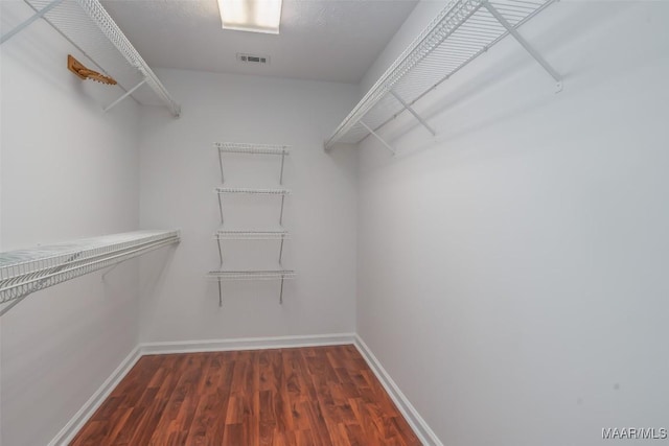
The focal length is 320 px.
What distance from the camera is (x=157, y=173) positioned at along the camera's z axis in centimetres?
286

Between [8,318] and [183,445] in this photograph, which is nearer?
[8,318]

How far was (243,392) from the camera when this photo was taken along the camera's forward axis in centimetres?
226

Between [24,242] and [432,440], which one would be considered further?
[432,440]

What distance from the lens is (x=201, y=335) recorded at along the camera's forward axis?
2.95 meters

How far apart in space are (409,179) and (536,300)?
113cm

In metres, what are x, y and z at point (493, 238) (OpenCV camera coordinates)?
(0.64, 0.06, 1.26)

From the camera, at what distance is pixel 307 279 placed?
3.13 metres

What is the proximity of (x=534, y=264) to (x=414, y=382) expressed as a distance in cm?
123

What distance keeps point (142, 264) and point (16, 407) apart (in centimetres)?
155

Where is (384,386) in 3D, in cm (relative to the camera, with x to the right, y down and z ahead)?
(37, 121, 234)

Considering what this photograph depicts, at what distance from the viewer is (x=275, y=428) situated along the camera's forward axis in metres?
1.89

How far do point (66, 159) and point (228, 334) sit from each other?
1942mm

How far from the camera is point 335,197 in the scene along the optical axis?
316cm

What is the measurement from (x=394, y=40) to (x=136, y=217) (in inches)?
100

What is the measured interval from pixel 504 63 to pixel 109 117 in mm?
2468

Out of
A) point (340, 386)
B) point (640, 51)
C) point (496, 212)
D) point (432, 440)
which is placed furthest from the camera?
point (340, 386)

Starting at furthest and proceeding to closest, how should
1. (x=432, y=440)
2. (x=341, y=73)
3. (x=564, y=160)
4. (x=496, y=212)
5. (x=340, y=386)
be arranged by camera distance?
(x=341, y=73)
(x=340, y=386)
(x=432, y=440)
(x=496, y=212)
(x=564, y=160)

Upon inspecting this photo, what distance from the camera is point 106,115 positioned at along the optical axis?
2189 mm

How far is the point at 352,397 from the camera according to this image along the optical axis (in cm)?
222

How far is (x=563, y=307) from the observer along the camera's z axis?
962mm

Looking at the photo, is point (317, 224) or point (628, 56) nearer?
point (628, 56)

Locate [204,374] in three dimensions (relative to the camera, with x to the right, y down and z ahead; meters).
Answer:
(-1.03, 1.20, 2.50)
